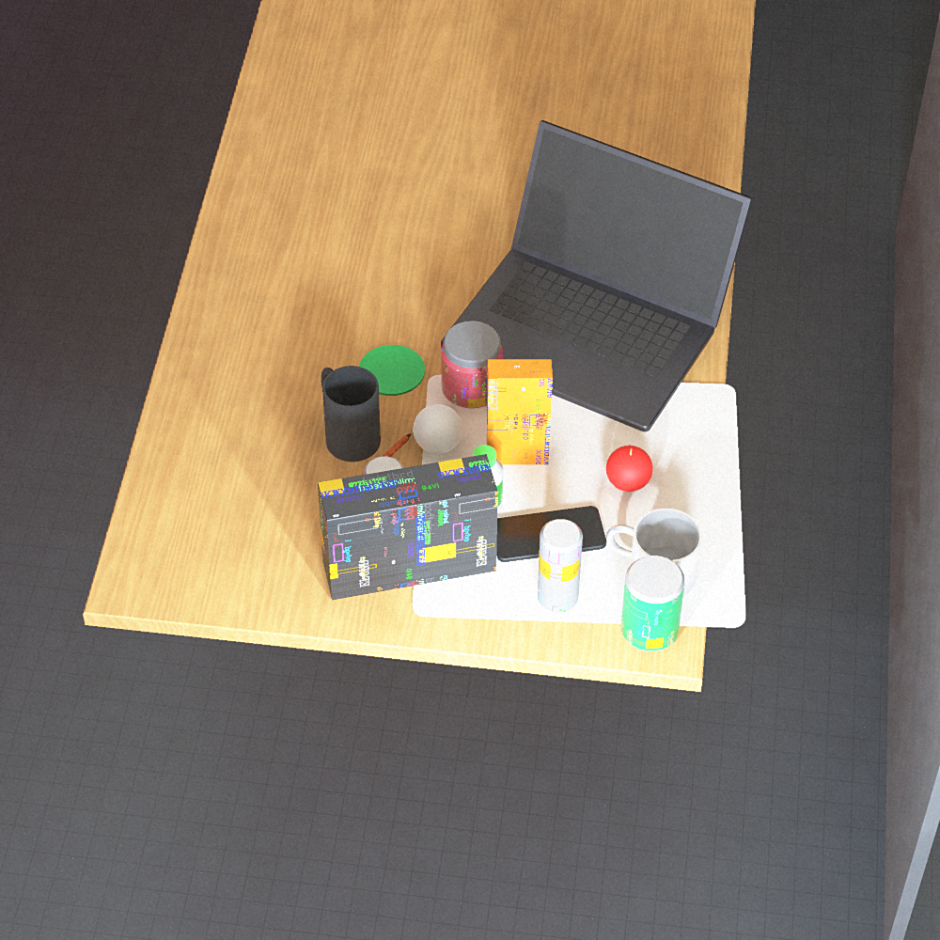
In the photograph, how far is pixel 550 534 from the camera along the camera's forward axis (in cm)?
290.8

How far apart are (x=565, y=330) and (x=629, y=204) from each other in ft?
0.650

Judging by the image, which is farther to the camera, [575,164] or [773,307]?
[773,307]

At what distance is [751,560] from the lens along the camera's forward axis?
151.44 inches

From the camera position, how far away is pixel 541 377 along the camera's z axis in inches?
119.01

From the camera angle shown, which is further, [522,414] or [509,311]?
[509,311]

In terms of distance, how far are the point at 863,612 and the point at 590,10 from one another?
106.4 cm

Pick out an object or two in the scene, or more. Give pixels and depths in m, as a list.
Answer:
- mug (664,540): 3.050 m
- jar (468,363): 3.147 m

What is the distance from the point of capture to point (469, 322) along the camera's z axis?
125.59 inches

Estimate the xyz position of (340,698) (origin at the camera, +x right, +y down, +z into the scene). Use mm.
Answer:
(-202, 358, 3667)

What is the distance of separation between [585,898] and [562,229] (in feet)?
3.209

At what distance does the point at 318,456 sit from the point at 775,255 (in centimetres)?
142.0

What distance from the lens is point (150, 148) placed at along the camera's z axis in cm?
447.6

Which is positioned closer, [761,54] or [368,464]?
[368,464]

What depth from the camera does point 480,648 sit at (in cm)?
296.4

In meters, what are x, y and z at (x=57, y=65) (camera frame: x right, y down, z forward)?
(-0.815, -0.800, 4.630)

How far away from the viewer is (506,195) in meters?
3.495

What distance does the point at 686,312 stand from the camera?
331.4cm
